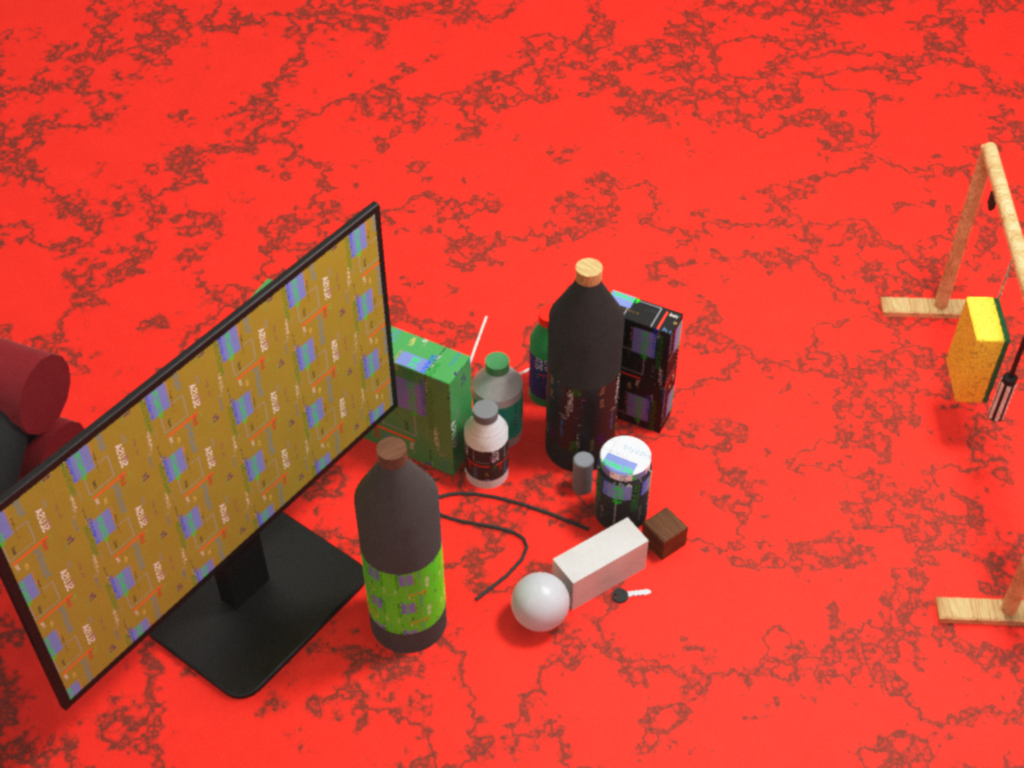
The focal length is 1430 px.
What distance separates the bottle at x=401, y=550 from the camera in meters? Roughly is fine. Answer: 1.5 meters.
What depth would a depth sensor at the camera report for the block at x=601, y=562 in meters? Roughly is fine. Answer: 1.6 meters.
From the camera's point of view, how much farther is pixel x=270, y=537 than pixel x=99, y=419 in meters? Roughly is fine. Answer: 0.4 meters.
